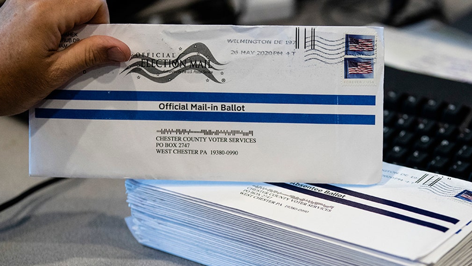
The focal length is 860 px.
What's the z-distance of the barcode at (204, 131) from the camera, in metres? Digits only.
0.589

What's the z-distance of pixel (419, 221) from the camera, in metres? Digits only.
0.537

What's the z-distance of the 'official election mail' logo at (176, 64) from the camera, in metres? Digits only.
0.583

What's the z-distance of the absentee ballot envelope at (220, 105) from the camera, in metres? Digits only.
0.585

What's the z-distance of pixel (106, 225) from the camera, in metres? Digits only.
0.643

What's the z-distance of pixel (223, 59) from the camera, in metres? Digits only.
0.578

